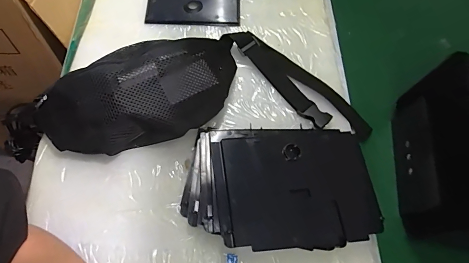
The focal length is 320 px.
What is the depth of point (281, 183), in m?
0.362
